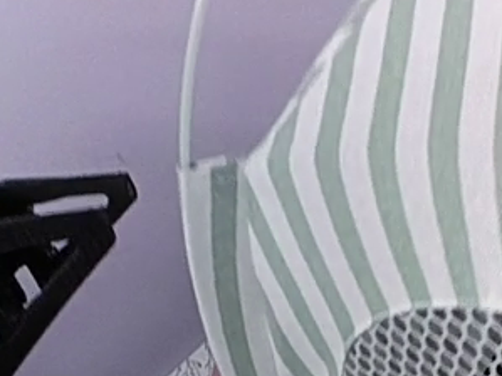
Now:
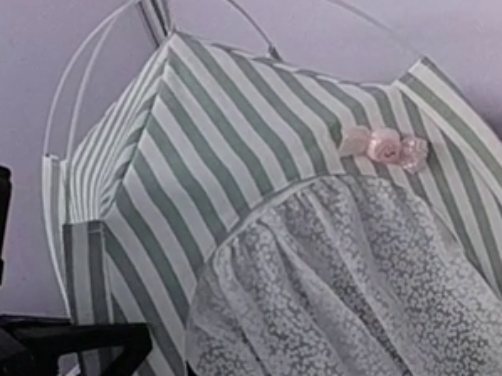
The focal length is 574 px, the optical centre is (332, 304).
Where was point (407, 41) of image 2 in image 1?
out of view
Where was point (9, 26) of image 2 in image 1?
out of view
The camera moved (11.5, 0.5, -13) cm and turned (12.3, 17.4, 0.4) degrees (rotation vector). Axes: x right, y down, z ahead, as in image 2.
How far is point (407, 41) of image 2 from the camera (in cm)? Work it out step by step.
Match in image 1: out of view, so can't triangulate
Estimated depth ≈ 52.6 cm
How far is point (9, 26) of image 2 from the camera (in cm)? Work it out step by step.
Match in image 1: out of view, so can't triangulate
Estimated depth ≈ 60.3 cm
